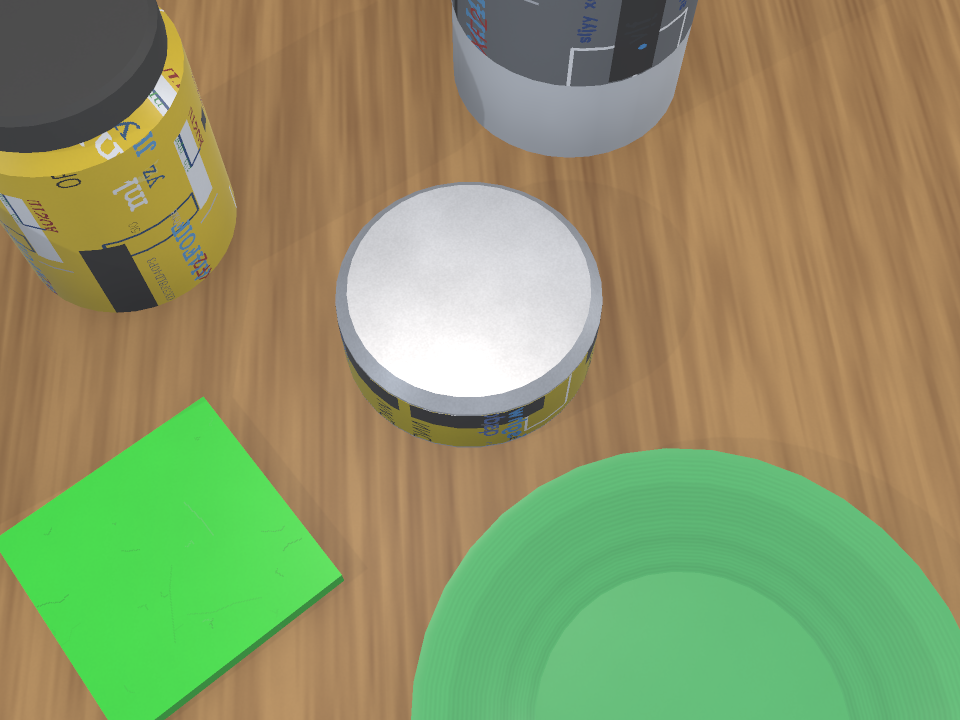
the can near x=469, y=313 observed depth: 33.6cm
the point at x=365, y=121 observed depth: 41.2cm
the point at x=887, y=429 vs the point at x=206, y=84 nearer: the point at x=887, y=429
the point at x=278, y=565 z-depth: 33.0cm
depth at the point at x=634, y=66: 36.7cm
